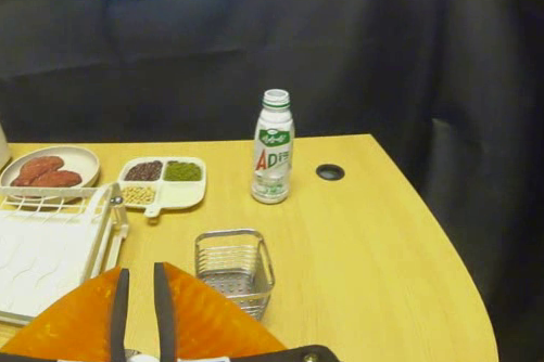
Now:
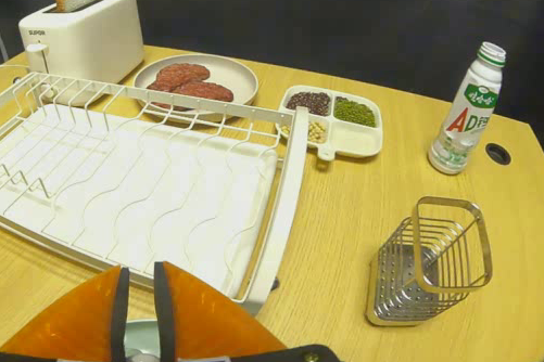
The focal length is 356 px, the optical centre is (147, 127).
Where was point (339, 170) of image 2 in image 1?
[167, 222]
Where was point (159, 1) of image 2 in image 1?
[18, 102]
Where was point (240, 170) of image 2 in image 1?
[76, 236]
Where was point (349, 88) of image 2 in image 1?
[179, 151]
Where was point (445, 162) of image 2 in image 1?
[264, 194]
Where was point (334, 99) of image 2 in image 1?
[166, 163]
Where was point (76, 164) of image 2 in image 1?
out of view
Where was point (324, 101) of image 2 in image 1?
[157, 167]
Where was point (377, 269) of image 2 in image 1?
hidden
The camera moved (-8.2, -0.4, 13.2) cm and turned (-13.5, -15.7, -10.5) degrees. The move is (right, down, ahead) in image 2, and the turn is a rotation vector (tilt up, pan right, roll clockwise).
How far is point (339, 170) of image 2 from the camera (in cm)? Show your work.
Same point in image 1: (167, 222)
Lens distortion: too large to triangulate
Depth by eye ≈ 39.0 cm
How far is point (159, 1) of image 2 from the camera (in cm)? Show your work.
Same point in image 1: (18, 102)
Lens distortion: too large to triangulate
Depth by eye ≈ 76.1 cm
